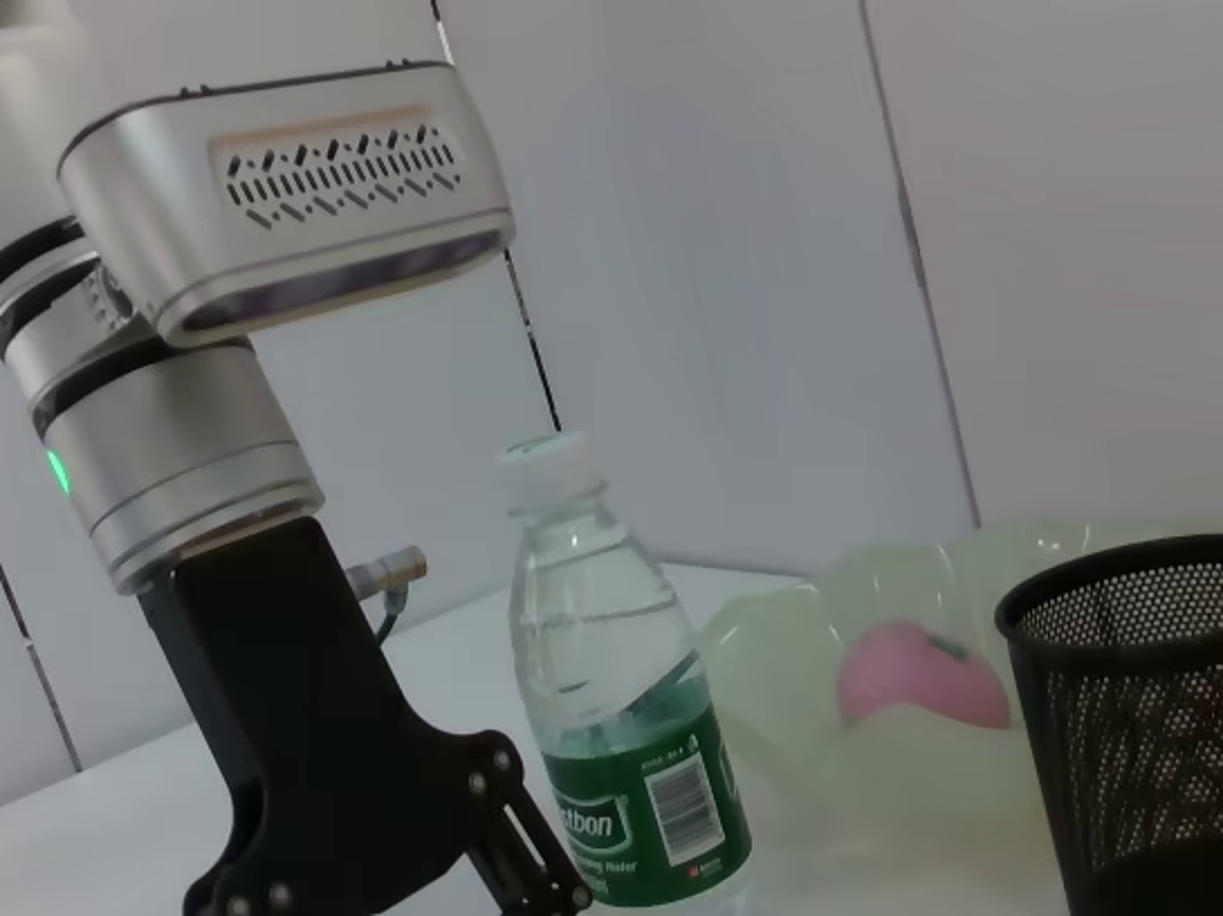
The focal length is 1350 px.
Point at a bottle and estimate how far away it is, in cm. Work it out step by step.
Pixel: (604, 652)
Edge pixels: (533, 729), (706, 681)
Apparent size = √((706 − 533)² + (729 − 681)²) = 180 px
Real size ≈ 5.9 cm
Depth = focal length × real size / apparent size = 1350 × 5.9 / 180 = 44.3 cm
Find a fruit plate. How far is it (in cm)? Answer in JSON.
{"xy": [909, 768], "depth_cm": 46.7}
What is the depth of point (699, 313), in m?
0.85
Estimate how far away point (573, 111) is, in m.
0.89
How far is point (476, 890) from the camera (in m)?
0.56
